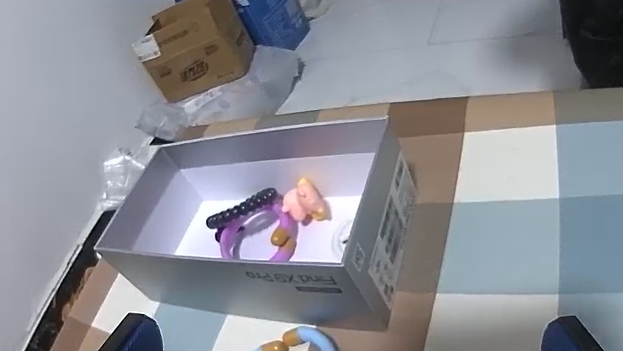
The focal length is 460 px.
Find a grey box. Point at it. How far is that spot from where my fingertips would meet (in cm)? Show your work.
Where the fingertips would meet: at (358, 311), depth ≈ 12.9 cm
Grey box: at (339, 274), depth ≈ 18.8 cm
Ahead = object depth - fingertip depth = 18.8 - 12.9 = 5.9 cm
Right of the fingertips ≈ -0.7 cm
Down from the fingertips ≈ 0.0 cm
Distance = sqrt(ahead^2 + right^2 + down^2) = sqrt(5.9^2 + (-0.7)^2 + 0.0^2) = 5.9 cm
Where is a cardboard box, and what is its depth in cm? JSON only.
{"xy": [195, 47], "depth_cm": 108.4}
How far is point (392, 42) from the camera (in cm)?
125.7
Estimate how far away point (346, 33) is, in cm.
139.2
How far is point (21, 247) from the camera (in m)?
0.858
